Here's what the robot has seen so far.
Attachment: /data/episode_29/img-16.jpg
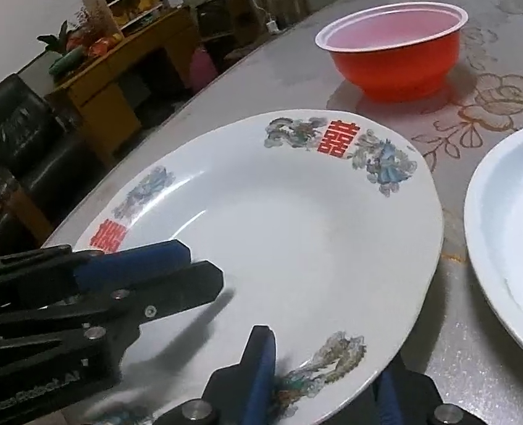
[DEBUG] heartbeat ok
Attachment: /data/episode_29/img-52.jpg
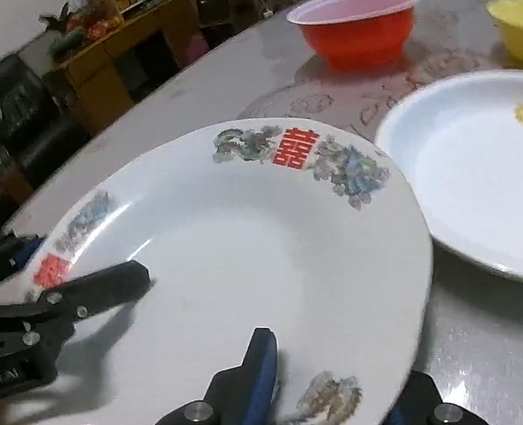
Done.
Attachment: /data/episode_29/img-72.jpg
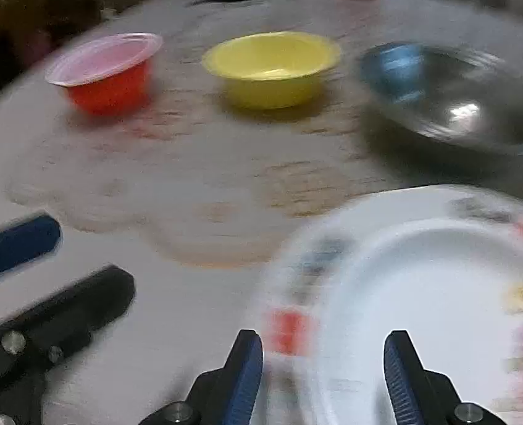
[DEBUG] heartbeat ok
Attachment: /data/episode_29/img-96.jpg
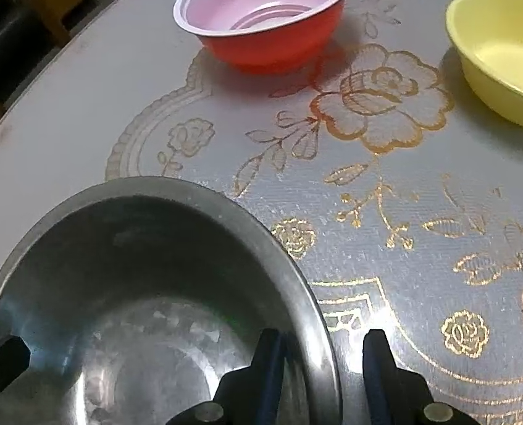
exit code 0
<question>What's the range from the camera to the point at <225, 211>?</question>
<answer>0.136 m</answer>
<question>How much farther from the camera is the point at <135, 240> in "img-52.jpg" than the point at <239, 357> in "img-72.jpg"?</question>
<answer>0.080 m</answer>
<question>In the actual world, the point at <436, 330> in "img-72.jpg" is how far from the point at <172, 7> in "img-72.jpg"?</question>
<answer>0.721 m</answer>
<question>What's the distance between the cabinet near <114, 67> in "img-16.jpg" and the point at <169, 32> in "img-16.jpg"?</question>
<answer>0.517 m</answer>
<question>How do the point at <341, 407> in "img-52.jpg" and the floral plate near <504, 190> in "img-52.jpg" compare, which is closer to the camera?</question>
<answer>the point at <341, 407> in "img-52.jpg"</answer>
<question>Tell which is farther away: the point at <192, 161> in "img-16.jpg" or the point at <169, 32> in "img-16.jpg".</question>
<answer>the point at <169, 32> in "img-16.jpg"</answer>
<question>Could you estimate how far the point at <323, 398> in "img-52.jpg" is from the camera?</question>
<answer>0.088 m</answer>
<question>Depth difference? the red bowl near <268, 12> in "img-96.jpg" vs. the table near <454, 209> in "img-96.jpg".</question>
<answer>0.097 m</answer>
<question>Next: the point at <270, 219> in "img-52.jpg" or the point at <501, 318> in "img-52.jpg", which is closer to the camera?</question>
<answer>the point at <501, 318> in "img-52.jpg"</answer>
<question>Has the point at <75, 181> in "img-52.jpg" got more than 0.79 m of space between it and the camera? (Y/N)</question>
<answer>N</answer>
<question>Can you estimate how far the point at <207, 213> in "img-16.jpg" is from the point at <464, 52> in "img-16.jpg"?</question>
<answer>0.278 m</answer>
